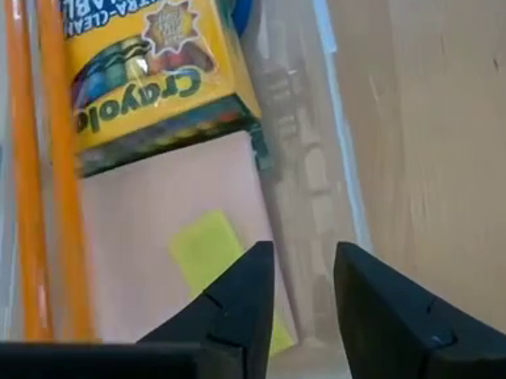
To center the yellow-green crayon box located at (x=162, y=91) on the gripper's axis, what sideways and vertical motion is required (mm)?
45 mm to the left and 37 mm up.
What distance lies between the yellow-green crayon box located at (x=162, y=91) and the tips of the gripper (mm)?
77 mm.
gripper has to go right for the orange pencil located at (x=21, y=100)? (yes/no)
No.
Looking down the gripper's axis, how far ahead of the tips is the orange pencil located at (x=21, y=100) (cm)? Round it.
6 cm.
